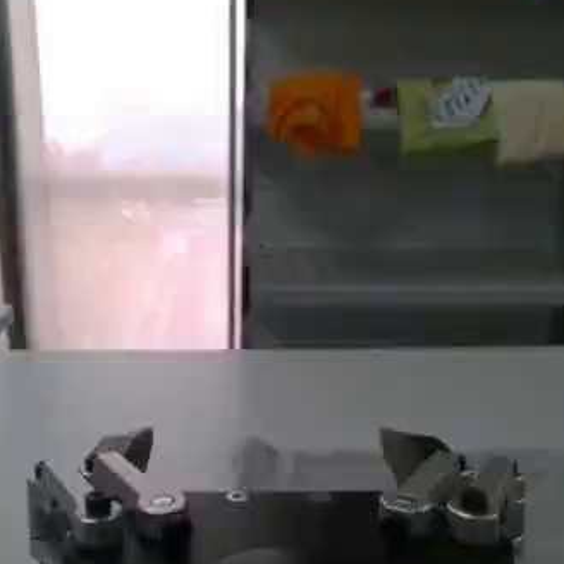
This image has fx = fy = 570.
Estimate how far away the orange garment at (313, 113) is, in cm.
109.6
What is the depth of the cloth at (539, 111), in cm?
110.3
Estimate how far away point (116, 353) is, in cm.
64.6
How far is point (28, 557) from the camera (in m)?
0.34
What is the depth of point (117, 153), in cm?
170.1
